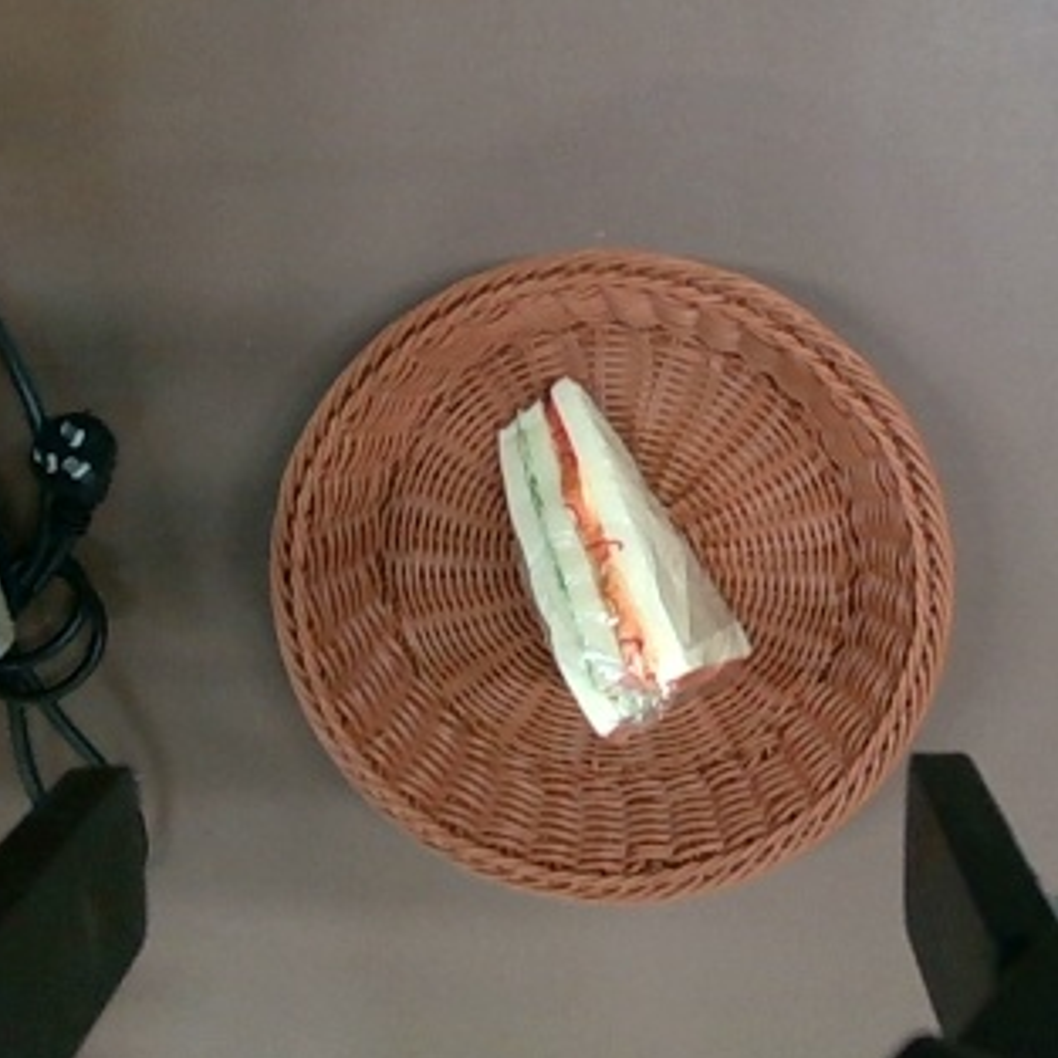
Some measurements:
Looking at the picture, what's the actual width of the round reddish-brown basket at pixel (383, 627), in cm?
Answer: Maybe 29.2 cm.
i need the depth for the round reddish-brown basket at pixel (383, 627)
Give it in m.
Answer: Its depth is about 0.607 m.
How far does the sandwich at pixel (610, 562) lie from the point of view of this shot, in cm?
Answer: About 51.7 cm from the camera.
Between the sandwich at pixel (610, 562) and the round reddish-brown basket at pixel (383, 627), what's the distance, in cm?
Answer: About 14.9 cm.
